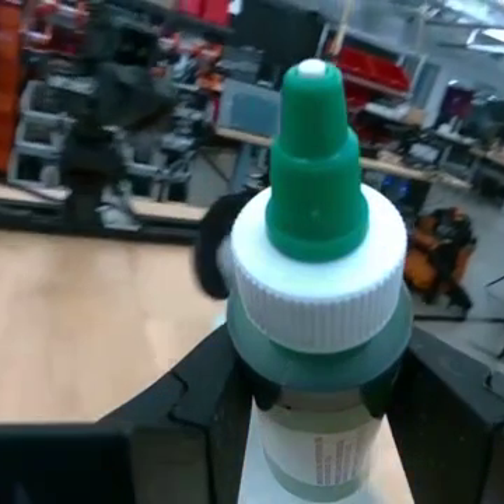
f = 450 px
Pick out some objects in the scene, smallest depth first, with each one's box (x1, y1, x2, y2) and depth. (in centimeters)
1. gray monitor: [217, 78, 280, 137], 231.0 cm
2. wooden workbench: [216, 127, 469, 189], 275.4 cm
3. orange black machine: [405, 207, 476, 312], 288.4 cm

